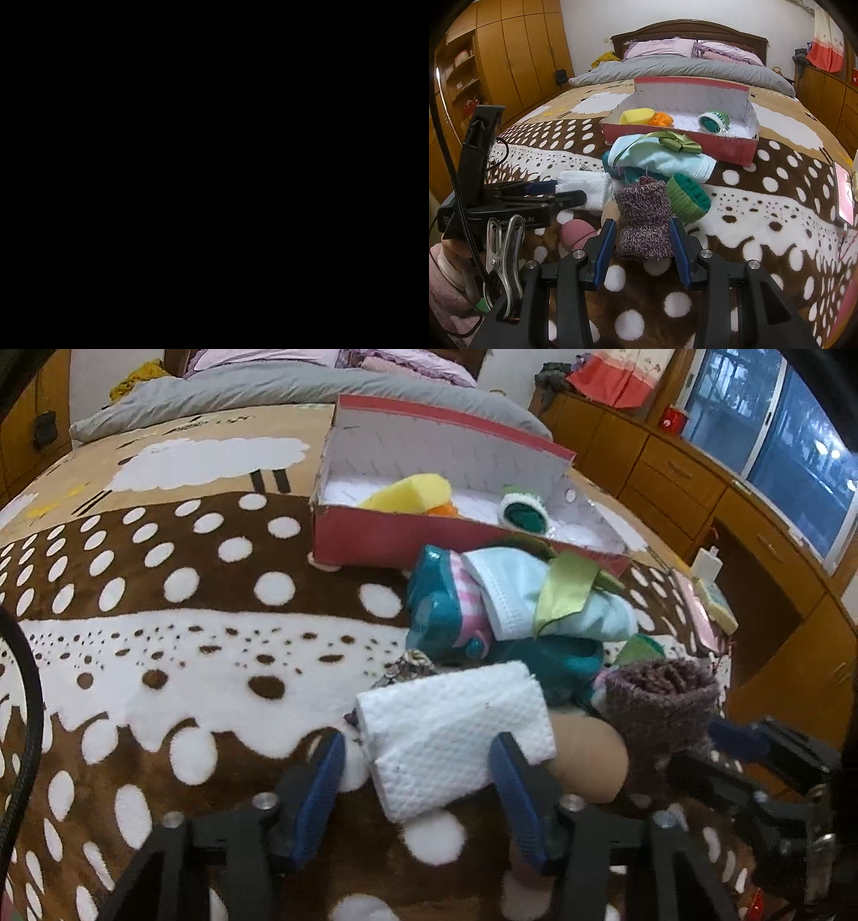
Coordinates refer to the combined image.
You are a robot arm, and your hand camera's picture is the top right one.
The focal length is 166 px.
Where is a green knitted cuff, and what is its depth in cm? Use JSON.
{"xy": [686, 198], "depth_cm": 14.1}
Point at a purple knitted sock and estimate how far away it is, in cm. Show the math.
Position in the image: (643, 217)
Endpoints: (642, 176), (644, 259)
Size in the image = sqrt((644 - 642)^2 + (259 - 176)^2) = 83 px
Physical size ≈ 6.6 cm
Depth = focal length * physical size / size in the image = 166 * 6.6 / 83 = 13.2 cm
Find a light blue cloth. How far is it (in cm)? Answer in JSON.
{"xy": [665, 160], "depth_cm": 17.8}
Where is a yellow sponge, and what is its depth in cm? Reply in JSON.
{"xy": [637, 115], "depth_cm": 26.9}
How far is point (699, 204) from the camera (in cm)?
14.2
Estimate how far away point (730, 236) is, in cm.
15.6
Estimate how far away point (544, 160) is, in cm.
33.3
